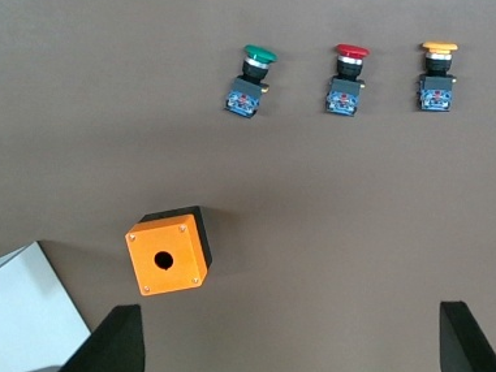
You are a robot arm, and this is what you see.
Q1. To drag the orange box near x=169, y=250 toward the middle of the image, which side of it do you hold, left or right?
A1. Right.

Q2. If only the left half of the picture were kept, would the orange box near x=169, y=250 be cropped out?
A2. No.

